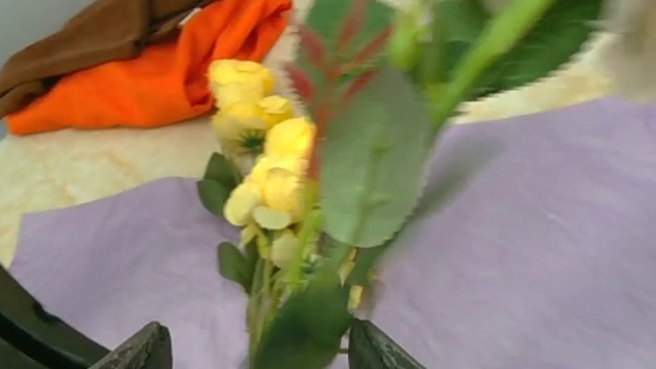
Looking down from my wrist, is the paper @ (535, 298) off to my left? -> No
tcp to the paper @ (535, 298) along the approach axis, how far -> 0.114 metres
